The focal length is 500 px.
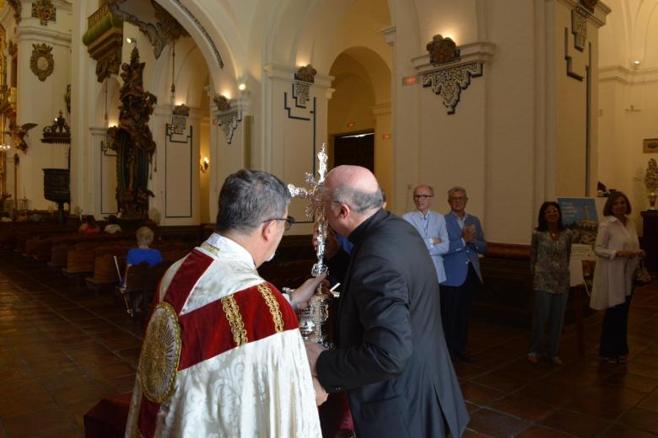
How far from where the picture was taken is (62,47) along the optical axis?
19938 millimetres

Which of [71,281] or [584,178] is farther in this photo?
[71,281]

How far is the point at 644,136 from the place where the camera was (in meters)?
9.63

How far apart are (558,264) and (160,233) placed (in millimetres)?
9653

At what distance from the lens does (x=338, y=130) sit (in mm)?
14531

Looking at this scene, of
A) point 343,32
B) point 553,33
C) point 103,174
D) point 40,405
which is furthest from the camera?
point 103,174

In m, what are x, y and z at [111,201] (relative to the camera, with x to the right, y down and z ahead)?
(-6.70, -0.53, 15.48)

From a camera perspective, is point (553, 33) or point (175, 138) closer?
point (553, 33)

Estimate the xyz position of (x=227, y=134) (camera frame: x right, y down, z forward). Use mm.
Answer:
(-1913, -1595, 9445)

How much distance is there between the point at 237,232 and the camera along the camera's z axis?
1.31 meters

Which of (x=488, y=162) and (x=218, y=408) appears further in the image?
(x=488, y=162)

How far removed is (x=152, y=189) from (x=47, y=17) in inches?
482

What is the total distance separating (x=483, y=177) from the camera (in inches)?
215

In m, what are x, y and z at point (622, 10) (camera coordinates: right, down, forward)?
(5.40, -3.83, 9.22)

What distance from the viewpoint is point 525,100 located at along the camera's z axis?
523cm

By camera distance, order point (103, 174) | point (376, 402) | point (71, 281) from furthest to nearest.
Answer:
1. point (103, 174)
2. point (71, 281)
3. point (376, 402)

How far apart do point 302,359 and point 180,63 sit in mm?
11664

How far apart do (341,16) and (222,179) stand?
12.3 ft

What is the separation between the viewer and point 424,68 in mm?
5883

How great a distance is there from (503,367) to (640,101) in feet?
26.2

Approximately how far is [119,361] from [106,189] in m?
12.3

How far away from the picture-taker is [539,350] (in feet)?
14.0

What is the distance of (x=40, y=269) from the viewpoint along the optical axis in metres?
10.3
